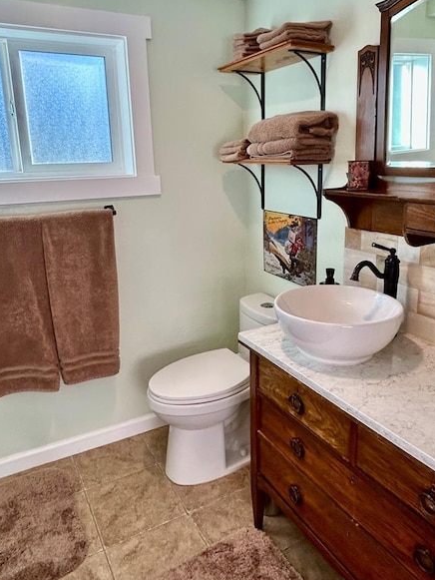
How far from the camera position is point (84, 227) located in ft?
6.36

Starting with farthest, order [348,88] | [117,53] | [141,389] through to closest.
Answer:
[141,389]
[117,53]
[348,88]

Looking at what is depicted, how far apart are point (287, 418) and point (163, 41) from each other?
1.75 metres

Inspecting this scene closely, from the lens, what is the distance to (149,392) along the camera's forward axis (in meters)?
1.96

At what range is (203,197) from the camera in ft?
7.46

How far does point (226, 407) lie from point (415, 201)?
115 centimetres

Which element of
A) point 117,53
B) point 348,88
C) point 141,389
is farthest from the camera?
point 141,389

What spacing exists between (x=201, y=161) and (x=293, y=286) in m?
0.80

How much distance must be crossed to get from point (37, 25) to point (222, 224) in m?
1.23

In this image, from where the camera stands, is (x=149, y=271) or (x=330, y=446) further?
(x=149, y=271)

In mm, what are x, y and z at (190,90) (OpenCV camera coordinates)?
(-135, -992, 2104)

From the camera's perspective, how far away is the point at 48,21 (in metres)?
1.75

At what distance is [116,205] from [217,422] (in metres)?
1.11

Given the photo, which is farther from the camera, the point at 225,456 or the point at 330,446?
the point at 225,456

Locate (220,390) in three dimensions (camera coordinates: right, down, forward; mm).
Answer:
(18, 426, 1891)

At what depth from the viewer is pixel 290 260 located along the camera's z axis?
2.13 meters

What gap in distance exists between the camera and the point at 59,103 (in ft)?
6.44

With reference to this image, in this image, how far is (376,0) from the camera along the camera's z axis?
4.77ft

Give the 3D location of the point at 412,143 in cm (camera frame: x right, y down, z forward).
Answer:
(66, -50, 142)

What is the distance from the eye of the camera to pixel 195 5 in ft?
6.64

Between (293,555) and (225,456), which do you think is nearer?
(293,555)

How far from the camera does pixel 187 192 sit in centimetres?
222

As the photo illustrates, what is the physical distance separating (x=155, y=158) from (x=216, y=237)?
54 centimetres
